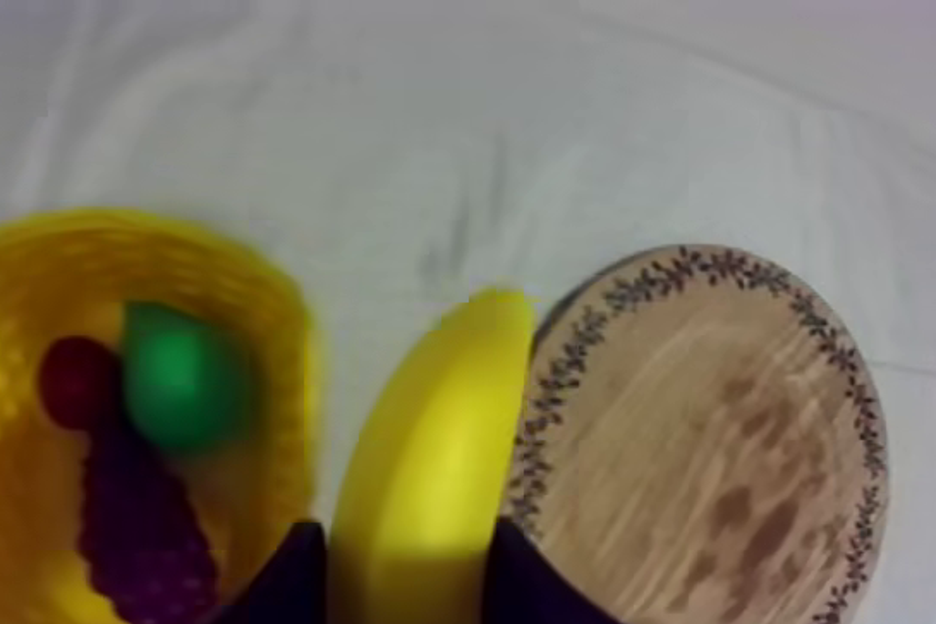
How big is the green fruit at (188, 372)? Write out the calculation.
True size ≈ 7.0 cm
Edges: (188, 317), (188, 451)
Apparent size = 451 − 317 = 134 px
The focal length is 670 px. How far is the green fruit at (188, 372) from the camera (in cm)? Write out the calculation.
Depth = focal length × true size / apparent size = 670 × 7.0 / 134 = 35.0 cm
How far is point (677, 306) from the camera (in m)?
0.435
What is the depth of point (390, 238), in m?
0.411
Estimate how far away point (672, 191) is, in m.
0.454
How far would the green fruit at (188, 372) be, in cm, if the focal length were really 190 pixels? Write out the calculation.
Depth = focal length × true size / apparent size = 190 × 7.0 / 134 = 9.9 cm
